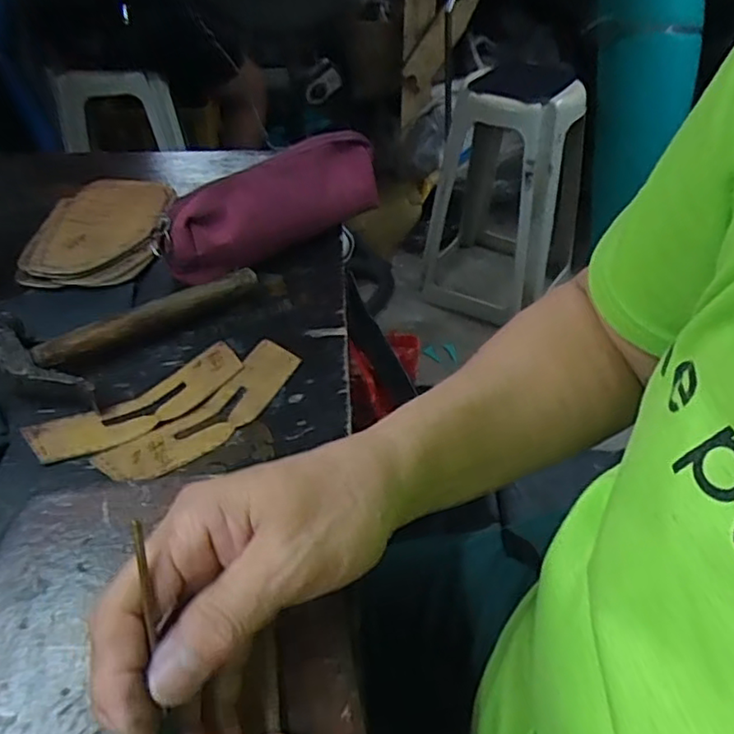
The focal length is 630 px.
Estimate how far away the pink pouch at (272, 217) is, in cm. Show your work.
Edge pixels: (166, 256), (373, 160)
Actual span ~ 19.3 cm
Apparent span = sqrt((373 - 166)**2 + (256 - 160)**2) = 228 px
Depth = focal length * actual span / apparent span = 630 * 19.3 / 228 = 53.3 cm
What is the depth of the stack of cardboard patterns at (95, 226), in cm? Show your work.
Edge pixels: (20, 253), (157, 253)
Actual span ~ 12.3 cm
Apparent span = 157 - 20 = 137 px
Depth = focal length * actual span / apparent span = 630 * 12.3 / 137 = 56.6 cm
